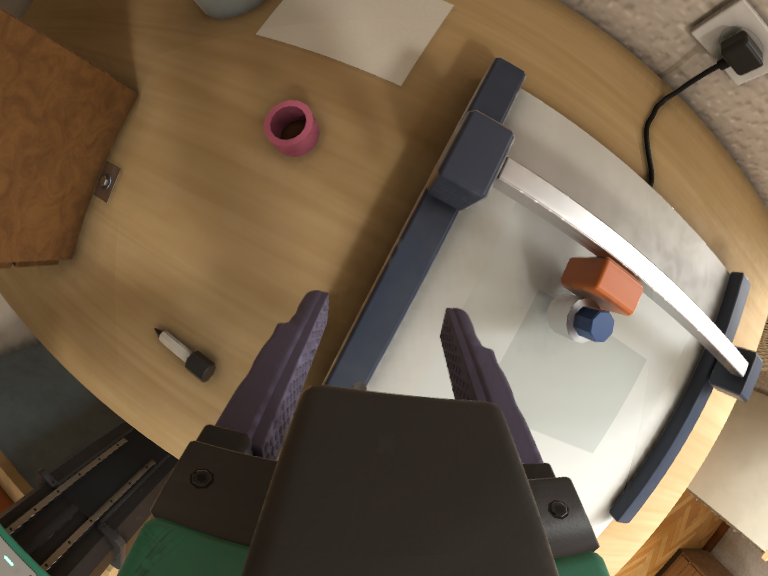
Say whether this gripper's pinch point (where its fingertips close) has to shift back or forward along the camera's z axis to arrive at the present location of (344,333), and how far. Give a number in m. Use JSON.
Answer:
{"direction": "forward", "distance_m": 0.117}

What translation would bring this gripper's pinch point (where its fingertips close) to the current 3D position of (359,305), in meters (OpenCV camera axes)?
(-0.021, 0.001, 0.115)

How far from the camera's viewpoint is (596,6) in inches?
9.14

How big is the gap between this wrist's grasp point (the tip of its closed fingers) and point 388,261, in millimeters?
76

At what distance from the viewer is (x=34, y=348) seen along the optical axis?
0.670 meters

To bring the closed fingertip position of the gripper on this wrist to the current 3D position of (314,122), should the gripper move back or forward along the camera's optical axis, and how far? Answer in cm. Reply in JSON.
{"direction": "forward", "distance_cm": 7.7}

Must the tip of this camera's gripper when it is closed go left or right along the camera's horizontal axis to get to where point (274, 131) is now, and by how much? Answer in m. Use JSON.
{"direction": "left", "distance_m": 0.091}

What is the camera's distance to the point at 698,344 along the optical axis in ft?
0.888

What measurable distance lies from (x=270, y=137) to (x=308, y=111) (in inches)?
1.42

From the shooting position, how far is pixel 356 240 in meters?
0.278

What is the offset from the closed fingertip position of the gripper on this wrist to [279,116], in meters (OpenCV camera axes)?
(-0.087, -0.154, 0.079)

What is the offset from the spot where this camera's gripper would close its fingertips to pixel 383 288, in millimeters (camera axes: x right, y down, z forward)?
(-1, -13, 68)

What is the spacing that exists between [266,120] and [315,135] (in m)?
0.043

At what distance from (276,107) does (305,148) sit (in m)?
0.043

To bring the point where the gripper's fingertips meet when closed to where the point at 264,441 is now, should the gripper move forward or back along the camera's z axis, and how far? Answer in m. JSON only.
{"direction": "back", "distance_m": 0.094}

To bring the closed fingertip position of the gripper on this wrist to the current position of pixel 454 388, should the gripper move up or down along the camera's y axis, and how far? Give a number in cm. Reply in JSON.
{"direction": "down", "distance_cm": 2.5}

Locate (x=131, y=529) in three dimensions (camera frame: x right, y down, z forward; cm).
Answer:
(-40.7, 38.9, 34.5)

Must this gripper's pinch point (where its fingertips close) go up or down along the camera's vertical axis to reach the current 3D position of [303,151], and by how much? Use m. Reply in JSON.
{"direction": "up", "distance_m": 0.126}

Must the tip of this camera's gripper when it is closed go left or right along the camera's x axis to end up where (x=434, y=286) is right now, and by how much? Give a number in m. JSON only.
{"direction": "right", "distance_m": 0.038}

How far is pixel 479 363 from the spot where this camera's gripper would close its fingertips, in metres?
0.062
